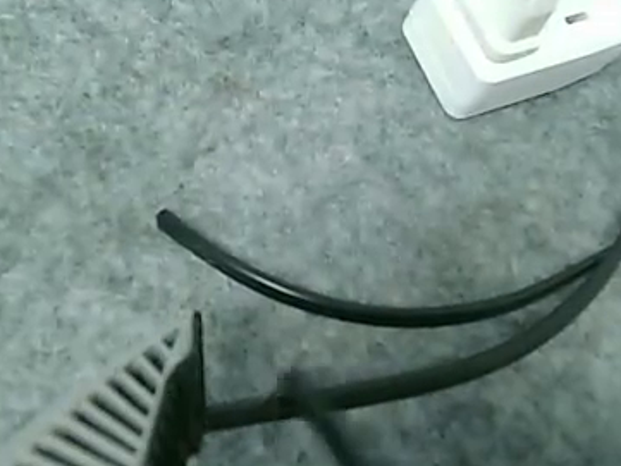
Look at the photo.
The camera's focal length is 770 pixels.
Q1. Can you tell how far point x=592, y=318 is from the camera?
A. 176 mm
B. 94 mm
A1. A.

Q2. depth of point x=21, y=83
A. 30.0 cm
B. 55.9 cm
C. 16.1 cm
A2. C.

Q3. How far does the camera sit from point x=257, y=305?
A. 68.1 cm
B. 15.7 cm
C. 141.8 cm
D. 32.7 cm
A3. B.

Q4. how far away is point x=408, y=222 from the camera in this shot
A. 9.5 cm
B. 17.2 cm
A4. B.

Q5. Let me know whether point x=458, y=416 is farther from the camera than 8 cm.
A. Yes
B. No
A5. A.

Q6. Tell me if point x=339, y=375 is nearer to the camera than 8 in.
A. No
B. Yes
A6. B.

